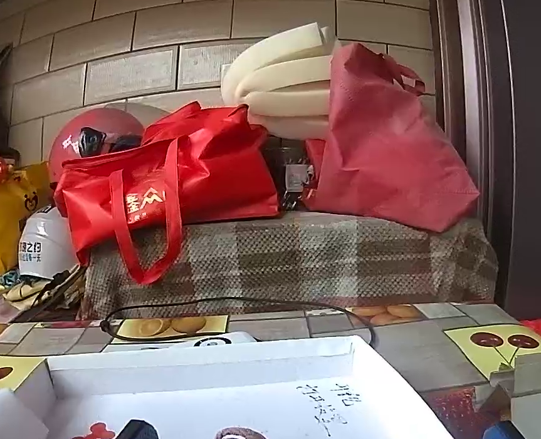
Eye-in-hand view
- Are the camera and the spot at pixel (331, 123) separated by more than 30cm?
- Yep.
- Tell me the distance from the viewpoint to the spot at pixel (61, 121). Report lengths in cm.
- ~97.3cm.
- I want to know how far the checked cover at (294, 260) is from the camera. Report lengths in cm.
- ~63.1cm.
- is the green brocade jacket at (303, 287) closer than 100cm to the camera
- No green brocade jacket in view.
